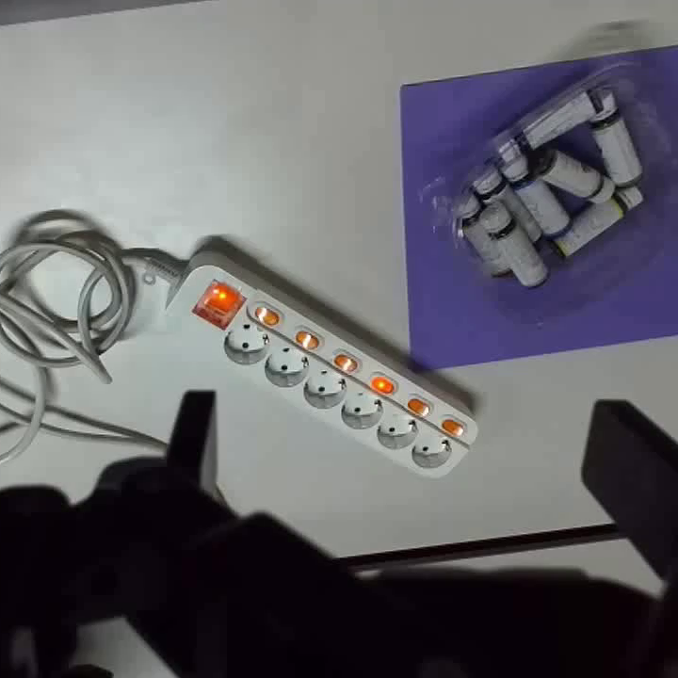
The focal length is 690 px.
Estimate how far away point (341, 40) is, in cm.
52.4
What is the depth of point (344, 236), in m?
0.595
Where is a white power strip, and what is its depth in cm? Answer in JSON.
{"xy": [303, 359], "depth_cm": 61.3}
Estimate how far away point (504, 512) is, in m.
0.752
